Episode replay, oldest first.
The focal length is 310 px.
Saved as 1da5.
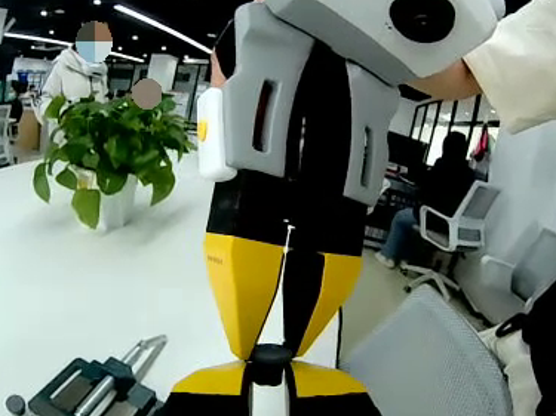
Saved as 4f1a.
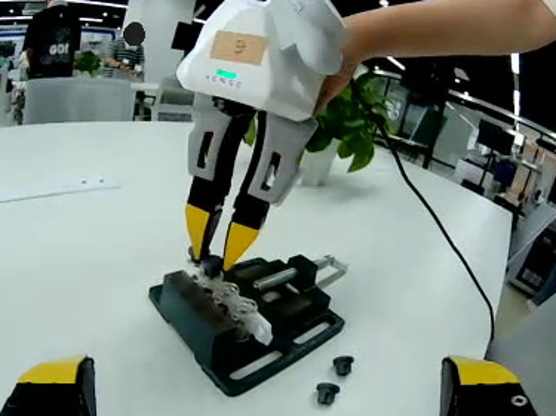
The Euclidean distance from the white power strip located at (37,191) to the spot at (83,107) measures 86.3 cm.
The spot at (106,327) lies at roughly 22.1 cm from the camera.
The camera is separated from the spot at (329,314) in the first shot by 11.9 cm.
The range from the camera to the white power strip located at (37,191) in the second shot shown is 40.3 cm.
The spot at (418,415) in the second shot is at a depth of 20.5 cm.
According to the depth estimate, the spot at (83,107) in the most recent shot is 105.9 cm from the camera.
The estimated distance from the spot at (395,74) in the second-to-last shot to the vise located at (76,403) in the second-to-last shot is 34.0 cm.
